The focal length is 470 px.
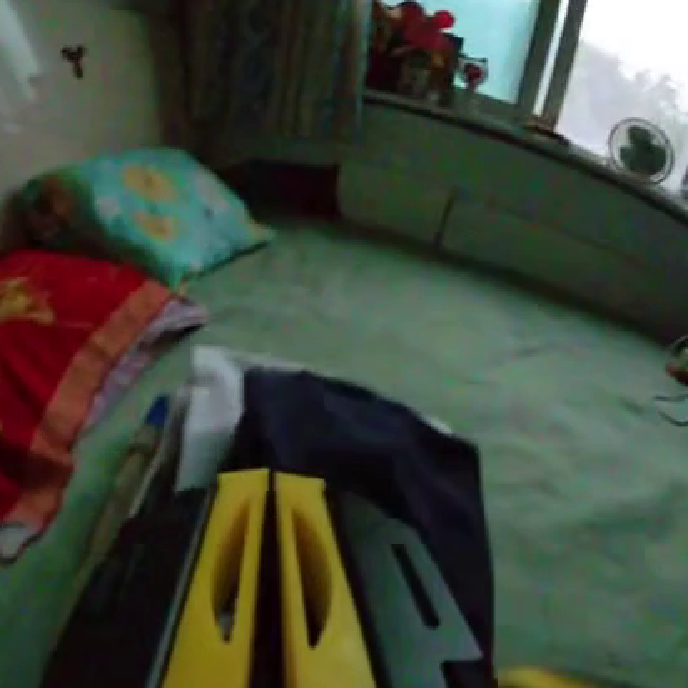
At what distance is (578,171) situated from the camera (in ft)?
5.512

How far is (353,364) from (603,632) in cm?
59.9

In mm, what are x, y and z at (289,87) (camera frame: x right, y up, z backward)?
(-154, 898, -1554)

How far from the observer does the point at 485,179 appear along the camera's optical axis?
173.9cm

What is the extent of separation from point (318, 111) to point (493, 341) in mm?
1028

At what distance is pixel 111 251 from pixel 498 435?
802mm

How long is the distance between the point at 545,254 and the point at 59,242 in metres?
1.641

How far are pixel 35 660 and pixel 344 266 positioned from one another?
121.3 centimetres

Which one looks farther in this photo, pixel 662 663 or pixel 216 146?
pixel 216 146

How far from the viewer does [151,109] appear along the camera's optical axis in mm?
1373

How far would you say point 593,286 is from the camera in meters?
1.809

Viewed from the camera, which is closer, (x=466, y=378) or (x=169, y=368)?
(x=169, y=368)

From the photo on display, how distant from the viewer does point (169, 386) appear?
0.694 metres

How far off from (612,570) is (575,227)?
1.498m

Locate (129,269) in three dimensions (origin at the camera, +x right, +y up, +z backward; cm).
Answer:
(-39.3, 15.9, -84.0)

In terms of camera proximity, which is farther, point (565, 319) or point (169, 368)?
point (565, 319)

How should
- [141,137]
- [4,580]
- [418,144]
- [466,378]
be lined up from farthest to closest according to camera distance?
1. [418,144]
2. [141,137]
3. [466,378]
4. [4,580]

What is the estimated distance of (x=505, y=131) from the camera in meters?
1.667

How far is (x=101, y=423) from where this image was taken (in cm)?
57.5

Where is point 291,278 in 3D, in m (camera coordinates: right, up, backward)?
(-0.128, 0.168, -1.198)

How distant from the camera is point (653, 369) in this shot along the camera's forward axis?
4.531 feet

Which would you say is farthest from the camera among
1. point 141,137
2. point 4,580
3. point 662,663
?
point 141,137

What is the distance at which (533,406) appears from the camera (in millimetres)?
911
